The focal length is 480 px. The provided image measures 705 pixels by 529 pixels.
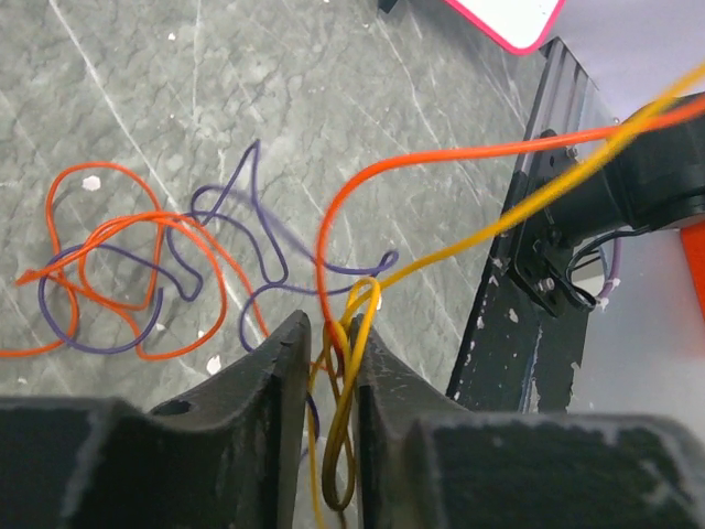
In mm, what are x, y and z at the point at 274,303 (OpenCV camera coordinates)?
(-39, 20, 241)

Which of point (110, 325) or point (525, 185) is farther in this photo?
point (525, 185)

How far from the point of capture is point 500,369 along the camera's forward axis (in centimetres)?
33.5

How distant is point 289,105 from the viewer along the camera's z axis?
0.286 meters

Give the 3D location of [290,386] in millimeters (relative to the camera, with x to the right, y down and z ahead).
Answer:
(-15, 29, 112)

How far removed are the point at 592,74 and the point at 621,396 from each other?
41.5 cm

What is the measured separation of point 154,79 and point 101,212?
7.8 cm

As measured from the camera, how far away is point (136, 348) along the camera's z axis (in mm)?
195

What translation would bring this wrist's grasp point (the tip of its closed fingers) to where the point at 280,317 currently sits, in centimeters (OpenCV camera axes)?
(-2.9, 0.9, 9.1)

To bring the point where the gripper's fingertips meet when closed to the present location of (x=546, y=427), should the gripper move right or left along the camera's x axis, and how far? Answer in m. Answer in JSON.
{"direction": "right", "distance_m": 0.021}

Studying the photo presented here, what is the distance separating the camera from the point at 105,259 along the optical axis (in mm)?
197

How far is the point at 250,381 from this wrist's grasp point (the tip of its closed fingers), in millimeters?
61

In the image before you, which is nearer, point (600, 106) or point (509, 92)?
point (509, 92)

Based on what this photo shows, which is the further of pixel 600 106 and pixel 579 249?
pixel 600 106

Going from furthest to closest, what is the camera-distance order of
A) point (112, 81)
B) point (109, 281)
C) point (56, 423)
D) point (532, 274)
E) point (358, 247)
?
point (532, 274) > point (358, 247) > point (112, 81) > point (109, 281) > point (56, 423)

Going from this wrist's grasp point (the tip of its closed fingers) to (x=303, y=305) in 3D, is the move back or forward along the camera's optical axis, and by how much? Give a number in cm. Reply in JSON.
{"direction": "forward", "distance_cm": 10.2}

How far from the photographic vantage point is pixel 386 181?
0.319m

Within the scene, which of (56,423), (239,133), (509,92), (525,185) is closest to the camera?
(56,423)

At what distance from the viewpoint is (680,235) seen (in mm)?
669

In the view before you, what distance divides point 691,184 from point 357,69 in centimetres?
23.9

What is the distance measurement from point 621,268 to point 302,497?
44.3 cm

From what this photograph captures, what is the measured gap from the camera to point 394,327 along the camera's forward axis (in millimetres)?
286

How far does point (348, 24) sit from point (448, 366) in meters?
0.250

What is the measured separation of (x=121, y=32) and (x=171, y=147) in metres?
0.063

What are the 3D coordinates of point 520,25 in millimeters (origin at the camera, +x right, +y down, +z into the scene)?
(140, -199, 397)

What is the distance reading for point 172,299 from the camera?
0.210m

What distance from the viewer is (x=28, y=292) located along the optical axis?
0.581 ft
